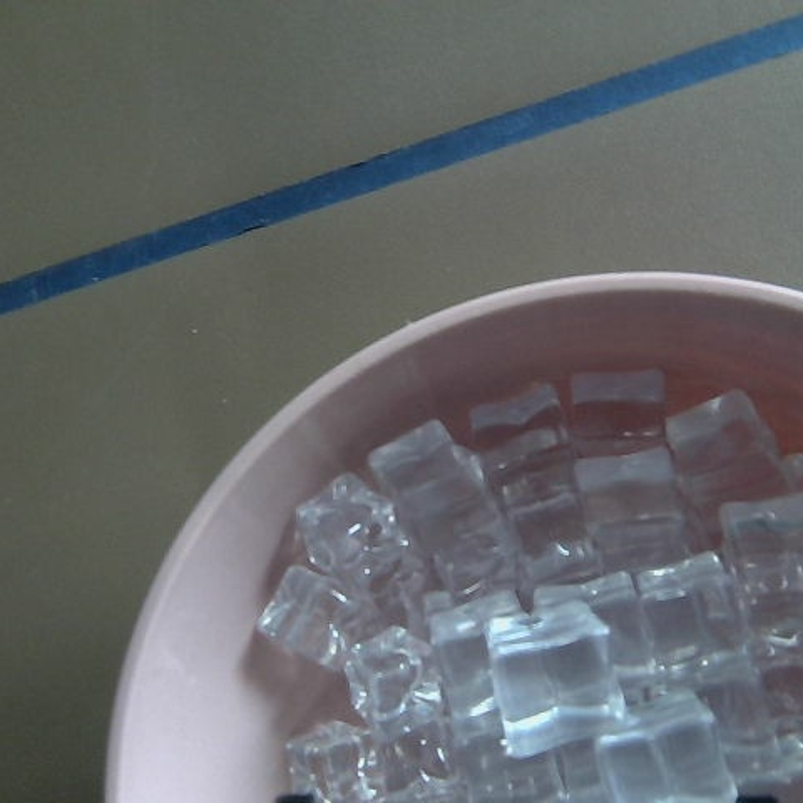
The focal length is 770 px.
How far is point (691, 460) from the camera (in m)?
0.185
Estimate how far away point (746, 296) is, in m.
0.137
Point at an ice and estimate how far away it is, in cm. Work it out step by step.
Pixel: (559, 695)
Edge pixels: (494, 690), (612, 664)
Apparent size = √((612 - 494)² + (690 - 664)²) = 121 px
True size ≈ 2.7 cm
Depth = focal length · true size / apparent size = 770 · 2.7 / 121 = 17.2 cm
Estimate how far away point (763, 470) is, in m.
0.181
